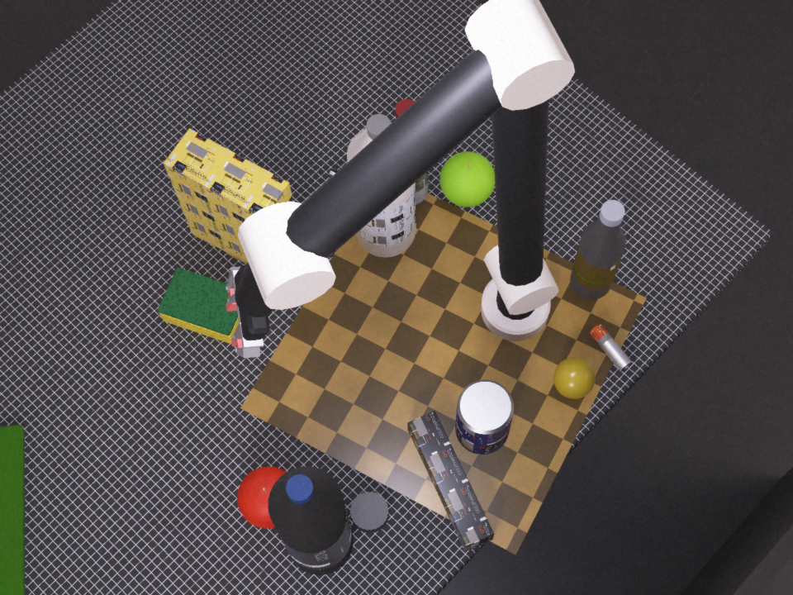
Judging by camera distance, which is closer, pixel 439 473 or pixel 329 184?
pixel 329 184

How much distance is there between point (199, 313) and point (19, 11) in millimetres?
1490

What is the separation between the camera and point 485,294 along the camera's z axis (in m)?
1.804

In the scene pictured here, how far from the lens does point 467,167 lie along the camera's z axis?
1831 mm

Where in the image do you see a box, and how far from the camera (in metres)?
[450,481], 1.703 metres

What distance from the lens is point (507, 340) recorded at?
181.0 centimetres

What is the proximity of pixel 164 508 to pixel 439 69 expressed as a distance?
0.782m

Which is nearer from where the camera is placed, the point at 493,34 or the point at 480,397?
the point at 493,34

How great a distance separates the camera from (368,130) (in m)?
1.591

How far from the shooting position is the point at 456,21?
2.015 meters

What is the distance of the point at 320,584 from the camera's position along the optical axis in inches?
66.74

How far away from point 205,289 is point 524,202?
0.574 metres

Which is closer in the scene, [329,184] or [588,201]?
[329,184]

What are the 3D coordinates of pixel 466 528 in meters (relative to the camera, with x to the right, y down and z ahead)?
(0.091, 0.302, 1.679)

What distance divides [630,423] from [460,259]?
0.871 metres

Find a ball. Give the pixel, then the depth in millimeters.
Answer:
(574, 378), 1734 millimeters

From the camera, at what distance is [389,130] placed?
3.944ft

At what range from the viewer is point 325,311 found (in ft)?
6.027

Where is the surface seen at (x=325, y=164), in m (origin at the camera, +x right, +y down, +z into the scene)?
(-0.106, -0.199, 1.926)
